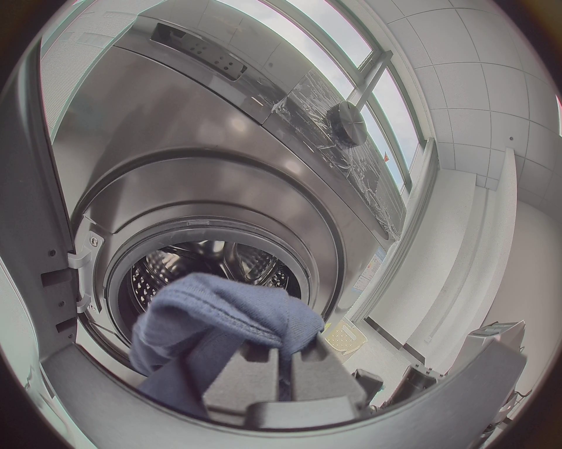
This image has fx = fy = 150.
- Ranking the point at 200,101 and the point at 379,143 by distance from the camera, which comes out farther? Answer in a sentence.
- The point at 379,143 is more distant.
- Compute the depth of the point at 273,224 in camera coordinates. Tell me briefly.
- Depth: 181 mm.
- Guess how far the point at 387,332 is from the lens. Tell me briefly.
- About 1517 mm from the camera.
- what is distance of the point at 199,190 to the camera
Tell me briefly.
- Estimated at 135 mm.
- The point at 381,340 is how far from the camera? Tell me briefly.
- 1471 mm or so.
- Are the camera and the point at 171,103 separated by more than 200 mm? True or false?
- False.
